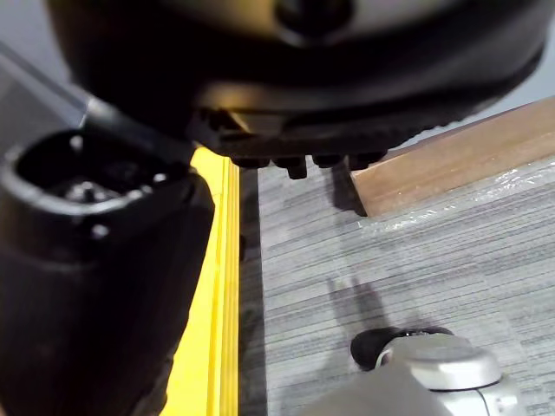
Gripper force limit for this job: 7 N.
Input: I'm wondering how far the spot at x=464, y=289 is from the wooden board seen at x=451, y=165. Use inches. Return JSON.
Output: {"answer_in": 9.9}
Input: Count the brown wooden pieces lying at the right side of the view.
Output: There is one brown wooden piece.
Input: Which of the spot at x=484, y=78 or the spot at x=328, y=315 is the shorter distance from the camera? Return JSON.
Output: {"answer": "spot at x=484, y=78"}
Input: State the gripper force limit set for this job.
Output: The gripper force limit is 7 N.
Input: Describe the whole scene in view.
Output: Dark, blurry robot or gripper hardware fills the top and left of the view, close to the camera. Beyond it is a grey streaked surface with a brown wooden piece at the right and a bright yellow strip running along the left. A silver and white rounded part with a black tip shows at the bottom right.
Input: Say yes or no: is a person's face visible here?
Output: No, there isn't one.
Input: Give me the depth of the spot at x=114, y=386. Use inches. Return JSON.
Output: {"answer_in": 2.1}
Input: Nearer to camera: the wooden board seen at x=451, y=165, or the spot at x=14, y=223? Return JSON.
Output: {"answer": "spot at x=14, y=223"}
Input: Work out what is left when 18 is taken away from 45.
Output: Taking 18 away from 45 leaves 27.
